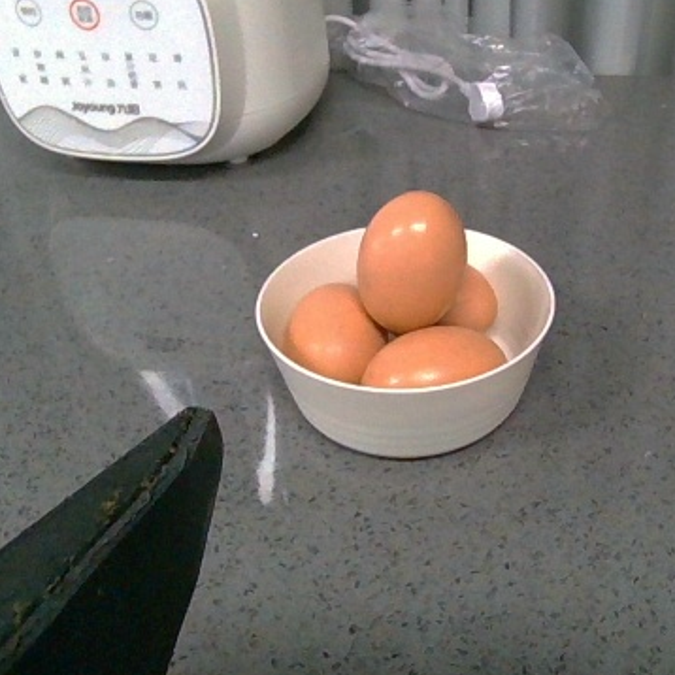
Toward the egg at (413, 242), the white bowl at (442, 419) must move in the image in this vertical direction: up.
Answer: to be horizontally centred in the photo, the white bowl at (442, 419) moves left.
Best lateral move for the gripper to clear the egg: right.
